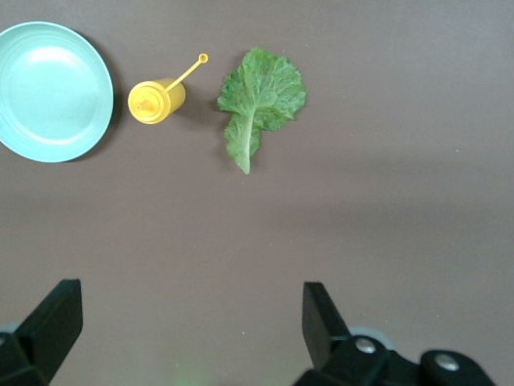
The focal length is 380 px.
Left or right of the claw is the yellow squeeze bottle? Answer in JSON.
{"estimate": "left"}
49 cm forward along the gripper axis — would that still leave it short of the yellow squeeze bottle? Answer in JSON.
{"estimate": false}
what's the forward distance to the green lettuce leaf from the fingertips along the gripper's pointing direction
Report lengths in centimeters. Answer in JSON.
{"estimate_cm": 38.0}
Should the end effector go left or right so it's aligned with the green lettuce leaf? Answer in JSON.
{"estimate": "right"}
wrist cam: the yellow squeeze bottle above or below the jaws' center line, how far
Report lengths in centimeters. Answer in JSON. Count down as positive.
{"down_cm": -8.8}
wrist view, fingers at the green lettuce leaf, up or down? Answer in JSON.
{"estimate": "up"}
